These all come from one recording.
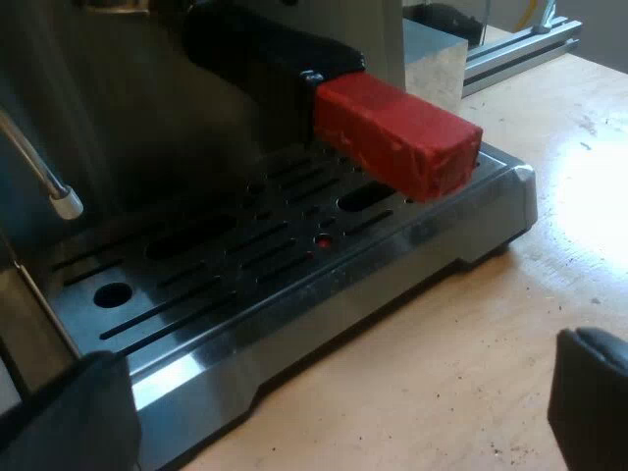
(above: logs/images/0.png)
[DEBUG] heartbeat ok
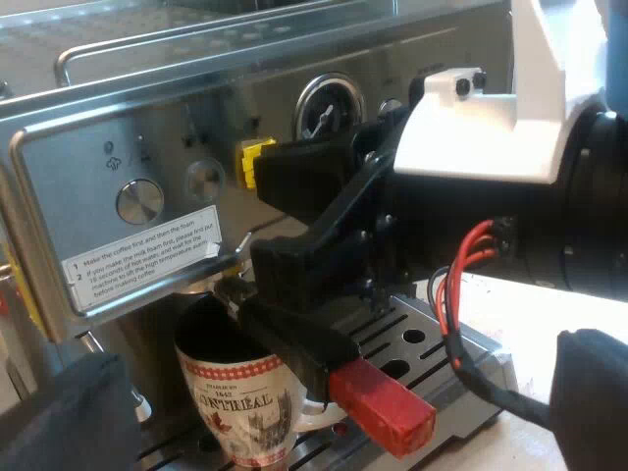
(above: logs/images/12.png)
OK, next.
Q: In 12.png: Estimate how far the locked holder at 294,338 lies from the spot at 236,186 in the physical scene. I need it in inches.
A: 3.0
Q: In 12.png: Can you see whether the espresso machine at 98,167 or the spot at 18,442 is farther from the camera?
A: espresso machine at 98,167
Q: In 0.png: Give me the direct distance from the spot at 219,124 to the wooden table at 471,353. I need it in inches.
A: 8.0
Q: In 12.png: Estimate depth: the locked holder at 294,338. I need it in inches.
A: 11.0
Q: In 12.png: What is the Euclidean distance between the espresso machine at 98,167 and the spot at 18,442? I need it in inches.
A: 6.4
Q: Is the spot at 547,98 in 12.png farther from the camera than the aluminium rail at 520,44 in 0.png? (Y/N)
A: N
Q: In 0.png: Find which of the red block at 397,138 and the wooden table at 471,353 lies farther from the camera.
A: wooden table
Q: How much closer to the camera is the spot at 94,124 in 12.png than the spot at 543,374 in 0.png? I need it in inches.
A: 4.1
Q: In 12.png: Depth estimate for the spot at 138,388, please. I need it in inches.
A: 16.2
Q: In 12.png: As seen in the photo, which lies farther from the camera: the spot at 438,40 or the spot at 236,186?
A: spot at 438,40
